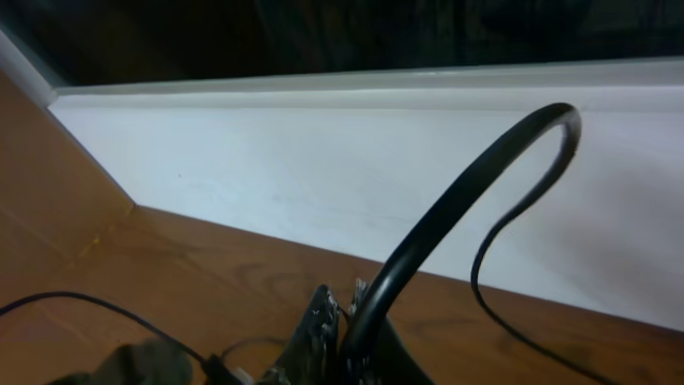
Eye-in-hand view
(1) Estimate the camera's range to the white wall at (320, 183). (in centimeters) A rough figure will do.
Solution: 59
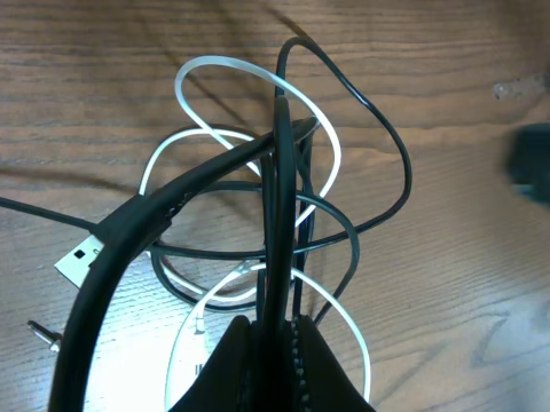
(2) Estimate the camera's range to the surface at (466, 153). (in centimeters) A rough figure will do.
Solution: 33
